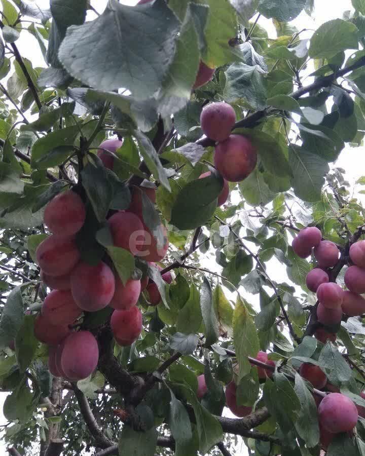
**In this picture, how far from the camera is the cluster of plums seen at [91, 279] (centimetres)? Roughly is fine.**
51

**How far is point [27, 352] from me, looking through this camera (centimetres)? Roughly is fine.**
61

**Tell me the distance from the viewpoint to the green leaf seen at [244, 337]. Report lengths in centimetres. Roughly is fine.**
63

